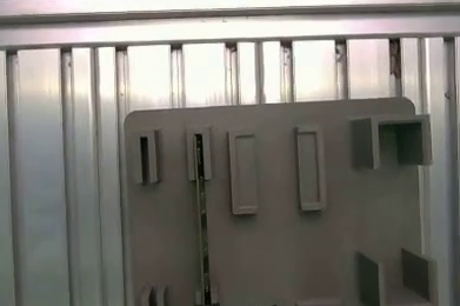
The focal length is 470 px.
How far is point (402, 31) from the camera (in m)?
0.337
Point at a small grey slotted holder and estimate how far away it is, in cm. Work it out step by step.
Location: (314, 187)
Endpoints: (129, 263), (421, 248)
Span in the image = sqrt((421 - 129)^2 + (263 - 248)^2) = 292 px
Real span: about 20.8 cm
Depth = focal length * real span / span in the image = 470 * 20.8 / 292 = 33.5 cm
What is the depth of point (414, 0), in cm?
33.6
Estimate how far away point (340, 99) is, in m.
0.331
